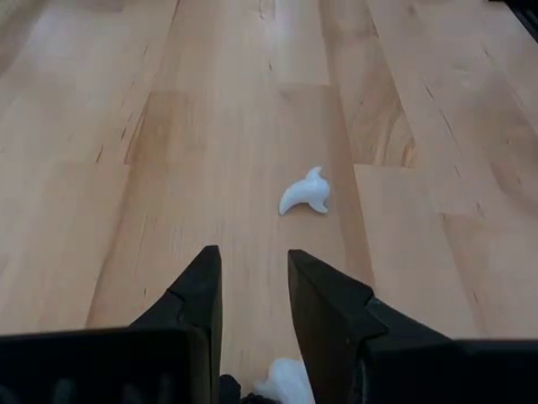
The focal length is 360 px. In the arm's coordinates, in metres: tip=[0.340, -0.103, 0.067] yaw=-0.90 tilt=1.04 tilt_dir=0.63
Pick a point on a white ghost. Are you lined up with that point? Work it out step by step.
White ghost: at (285, 385)
Going straight down, the gripper lands at: (251, 346)
Offset right in the image ≈ 0.014 m
Offset up in the image ≈ -0.018 m
Image right, in the arm's axes = (cos(yaw), sin(yaw)) = (cos(-0.90), sin(-0.90)) = (0.622, -0.783)
Image up, in the arm's axes = (-sin(yaw), cos(yaw)) = (0.783, 0.622)
Move = offset right × image right + offset up × image up = 0.014 × (0.622, -0.783) + (-0.018) × (0.783, 0.622) = (-0.005, -0.022) m
Goal = tip + move = (0.340, -0.103) + (-0.005, -0.022) = (0.335, -0.125) m
Distance to move = √((-0.005)² + (-0.022)²) = 0.023 m
Lined up (within 0.02 m)? 0.023 ≥ 0.02, so no
